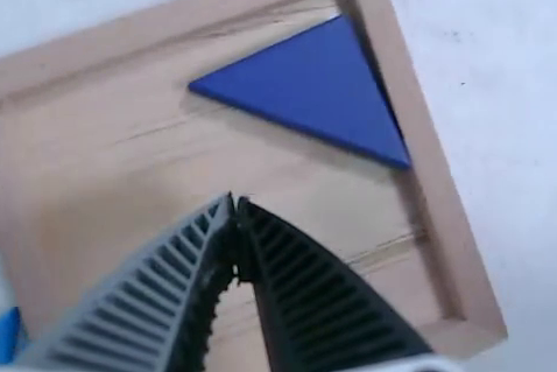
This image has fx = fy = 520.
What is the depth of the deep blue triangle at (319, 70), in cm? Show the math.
Real size ~ 3.5 cm
Endpoints: (297, 131), (341, 14)
Size in the image = sqrt((341 - 297)**2 + (131 - 14)**2) = 125 px
Distance from the camera = focal length * real size / size in the image = 520 * 3.5 / 125 = 14.6 cm
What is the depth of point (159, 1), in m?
0.149
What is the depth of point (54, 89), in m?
0.139
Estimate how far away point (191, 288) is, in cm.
9.5
